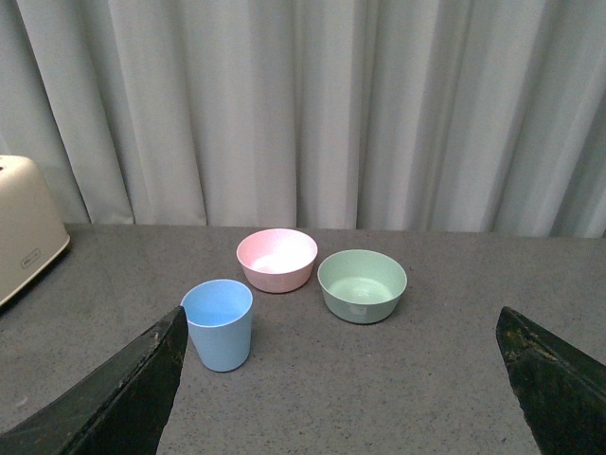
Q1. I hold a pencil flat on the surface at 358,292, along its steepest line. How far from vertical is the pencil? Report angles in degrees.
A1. about 82°

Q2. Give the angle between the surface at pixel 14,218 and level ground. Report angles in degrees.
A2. about 89°

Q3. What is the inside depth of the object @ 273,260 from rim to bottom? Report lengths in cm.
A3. about 4.3 cm

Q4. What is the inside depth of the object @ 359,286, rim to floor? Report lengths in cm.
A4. about 4.3 cm

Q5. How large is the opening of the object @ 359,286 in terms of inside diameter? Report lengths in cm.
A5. about 10.9 cm

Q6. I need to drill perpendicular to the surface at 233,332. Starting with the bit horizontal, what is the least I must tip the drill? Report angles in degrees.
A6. about 7°

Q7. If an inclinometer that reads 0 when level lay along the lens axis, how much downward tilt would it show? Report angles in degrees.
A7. about 30°

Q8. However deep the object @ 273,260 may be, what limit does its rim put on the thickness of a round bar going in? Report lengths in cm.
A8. about 11.2 cm

